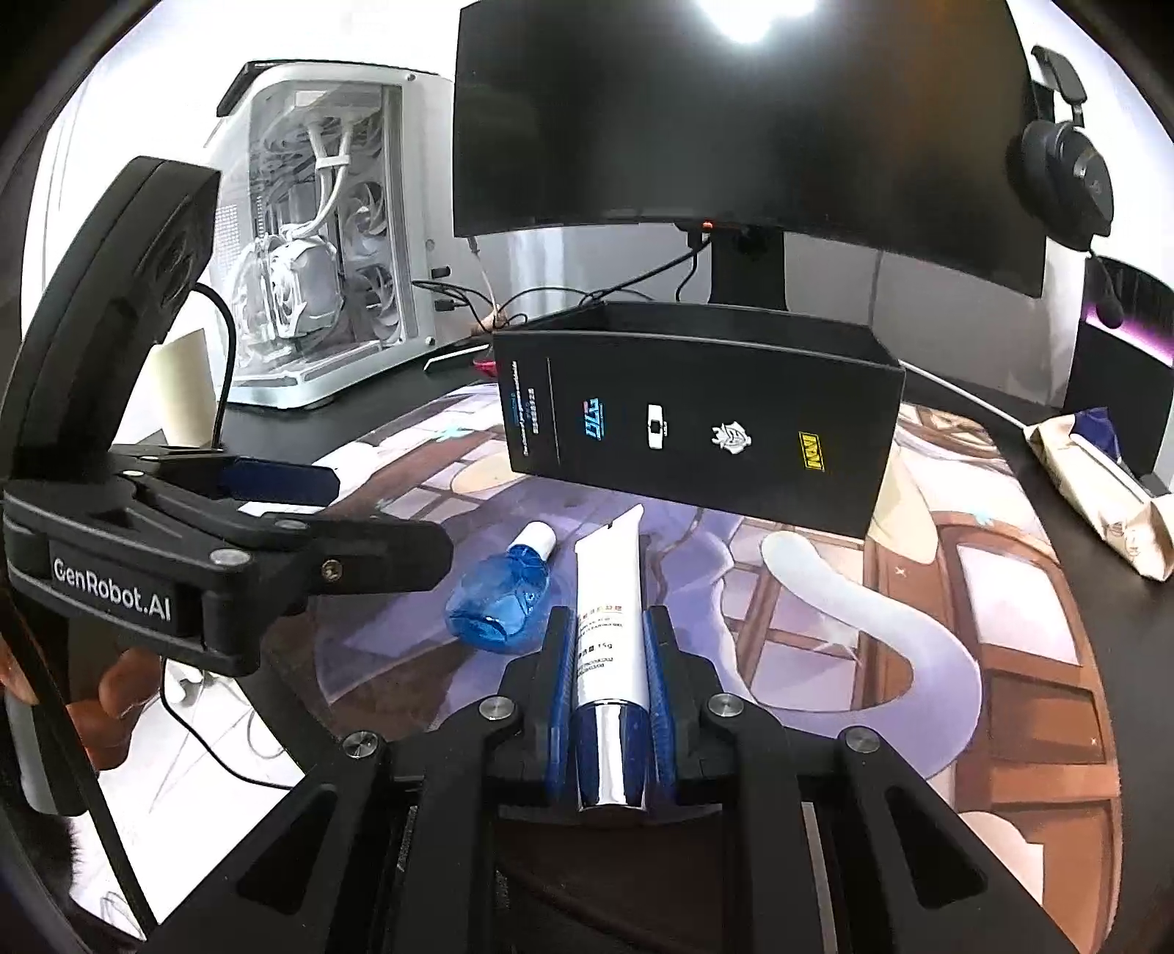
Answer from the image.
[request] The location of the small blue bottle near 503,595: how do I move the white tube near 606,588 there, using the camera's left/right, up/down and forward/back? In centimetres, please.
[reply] left 3.3, down 0.6 and forward 1.6
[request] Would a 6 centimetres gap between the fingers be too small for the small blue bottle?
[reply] no
